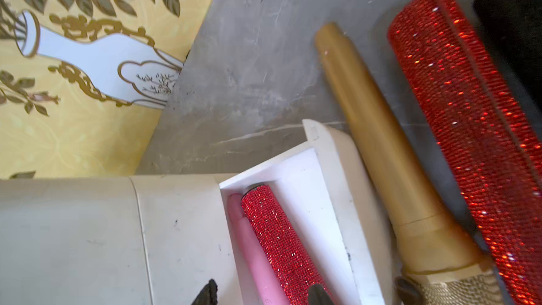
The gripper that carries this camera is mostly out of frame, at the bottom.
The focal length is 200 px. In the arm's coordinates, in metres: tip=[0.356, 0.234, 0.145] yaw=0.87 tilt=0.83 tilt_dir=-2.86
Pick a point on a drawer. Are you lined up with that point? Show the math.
Drawer: pixel (342, 201)
Spot straight below the gripper: (354, 230)
Gap right in the picture ≈ 0.013 m (measured parallel to the ground, though from here the point appears left of the landing spot)
Gap up in the picture ≈ 0.034 m
Picture right, in the arm's axes = (cos(yaw), sin(yaw)) = (cos(0.87), sin(0.87)) = (0.645, 0.764)
Picture up, in the arm's axes = (-sin(yaw), cos(yaw)) = (-0.764, 0.645)
Move = gap right · picture right + gap up · picture up = 0.013 · (0.645, 0.764) + 0.034 · (-0.764, 0.645) = (-0.018, 0.032) m
Goal = tip + move = (0.356, 0.234) + (-0.018, 0.032) = (0.338, 0.266) m
Distance to move = √((-0.018)² + 0.032²) = 0.037 m
Lined up (within 0.02 m)? 0.037 ≥ 0.02, so no
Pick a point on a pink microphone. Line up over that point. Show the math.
Pink microphone: pixel (272, 298)
Spot straight below the gripper: (354, 230)
Gap right in the picture ≈ -0.066 m
Gap up in the picture ≈ -0.072 m
Picture right, in the arm's axes = (cos(yaw), sin(yaw)) = (cos(0.87), sin(0.87)) = (0.645, 0.764)
Picture up, in the arm's axes = (-sin(yaw), cos(yaw)) = (-0.764, 0.645)
Move = gap right · picture right + gap up · picture up = -0.066 · (0.645, 0.764) + (-0.072) · (-0.764, 0.645) = (0.012, -0.097) m
Goal = tip + move = (0.356, 0.234) + (0.012, -0.097) = (0.368, 0.137) m
Distance to move = √(0.012² + (-0.097)²) = 0.098 m
Lined up before moving (within 0.02 m)? 0.098 ≥ 0.02, so no
